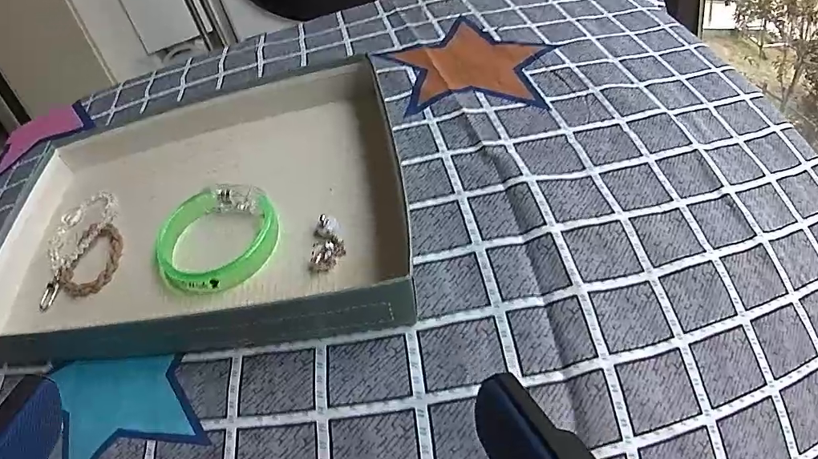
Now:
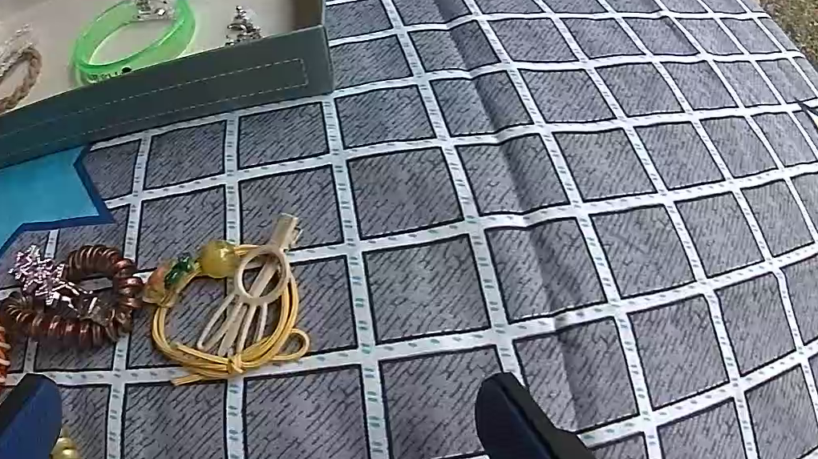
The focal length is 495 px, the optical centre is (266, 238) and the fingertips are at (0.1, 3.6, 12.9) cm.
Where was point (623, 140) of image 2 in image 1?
[677, 361]
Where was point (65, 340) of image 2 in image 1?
out of view
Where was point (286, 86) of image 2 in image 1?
[373, 322]
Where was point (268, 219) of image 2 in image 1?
out of view
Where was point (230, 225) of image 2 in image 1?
out of view
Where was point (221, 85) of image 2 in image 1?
[311, 320]
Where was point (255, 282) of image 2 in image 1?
out of view
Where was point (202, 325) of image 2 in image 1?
out of view
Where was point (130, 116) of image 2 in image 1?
[221, 338]
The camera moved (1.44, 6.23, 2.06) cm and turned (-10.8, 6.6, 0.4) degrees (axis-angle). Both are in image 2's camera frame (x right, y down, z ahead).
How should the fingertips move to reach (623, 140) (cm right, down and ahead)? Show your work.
In image 1: (677, 361)
Lens distortion: too large to triangulate
Estimated depth: about 16.3 cm
Right of the camera: about 14.9 cm
Down from the camera: about -4.1 cm
From the fingertips = (right, down, depth) - fingertips = (14.9, -4.1, 16.3) - (0.1, 3.6, 12.9) = (14.8, -7.7, 3.4) cm
Is that point where the fingertips would close? no
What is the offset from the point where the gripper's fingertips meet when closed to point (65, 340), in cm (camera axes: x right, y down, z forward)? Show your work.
In image 1: out of view, so can't triangulate
Estimated depth: about 16.5 cm
Right of the camera: about -7.2 cm
Down from the camera: about 3.6 cm
From the fingertips = (right, down, depth) - fingertips = (-7.2, 3.6, 16.5) - (0.1, 3.6, 12.9) = (-7.3, 0.0, 3.6) cm
Is that point where the fingertips would close? no
